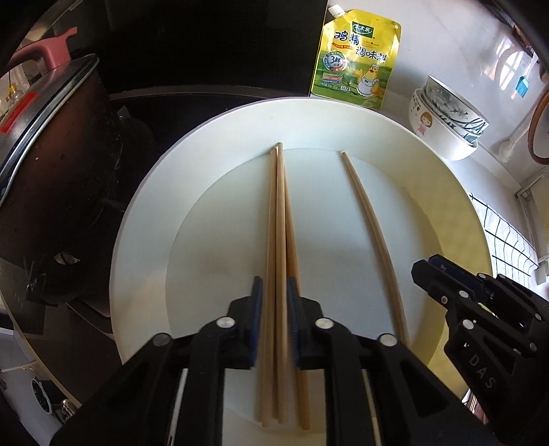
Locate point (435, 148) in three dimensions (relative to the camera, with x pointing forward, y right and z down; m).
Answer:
(0.227, 0.241, -0.122)

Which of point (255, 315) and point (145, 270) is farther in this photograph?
point (145, 270)

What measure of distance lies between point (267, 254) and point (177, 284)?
7.2 centimetres

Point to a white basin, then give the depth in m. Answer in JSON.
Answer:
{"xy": [144, 206], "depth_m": 0.113}

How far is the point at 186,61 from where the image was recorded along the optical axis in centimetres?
22.9

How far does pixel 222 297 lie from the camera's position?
0.141 m

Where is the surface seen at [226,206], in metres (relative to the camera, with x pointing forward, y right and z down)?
(0.168, -0.039, -0.019)

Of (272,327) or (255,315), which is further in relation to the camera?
(272,327)

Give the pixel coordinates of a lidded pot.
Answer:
(41, 137)

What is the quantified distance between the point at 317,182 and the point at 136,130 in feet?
0.642

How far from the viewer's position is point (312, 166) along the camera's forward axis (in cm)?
18.9

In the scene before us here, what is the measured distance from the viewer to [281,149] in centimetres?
18.6

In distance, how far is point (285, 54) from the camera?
0.208 metres

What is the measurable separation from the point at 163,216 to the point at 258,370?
4.97 inches

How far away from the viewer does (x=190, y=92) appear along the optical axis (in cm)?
27.7

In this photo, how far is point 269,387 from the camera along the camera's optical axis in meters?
0.113

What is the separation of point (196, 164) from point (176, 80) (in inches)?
10.32

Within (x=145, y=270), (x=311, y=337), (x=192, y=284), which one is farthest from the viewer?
(x=192, y=284)

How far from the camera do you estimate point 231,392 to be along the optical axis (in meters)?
0.113
